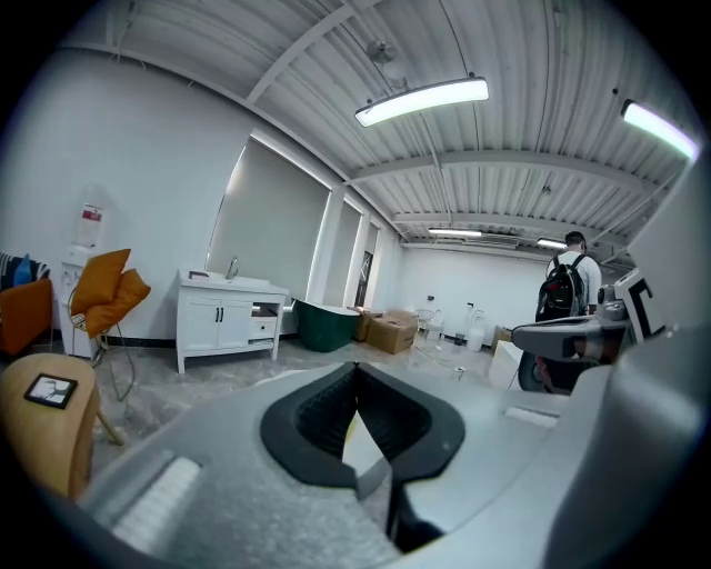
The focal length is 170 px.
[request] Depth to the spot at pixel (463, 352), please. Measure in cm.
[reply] ~283.2 cm.
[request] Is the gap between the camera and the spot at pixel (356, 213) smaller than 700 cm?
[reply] Yes.
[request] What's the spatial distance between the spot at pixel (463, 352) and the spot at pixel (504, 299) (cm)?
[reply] ~171.9 cm.
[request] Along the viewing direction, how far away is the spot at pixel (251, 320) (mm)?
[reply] ~1332 mm.
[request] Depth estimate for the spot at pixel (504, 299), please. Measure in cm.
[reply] ~315.8 cm.
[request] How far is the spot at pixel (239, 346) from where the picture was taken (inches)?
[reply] ~49.6 in.
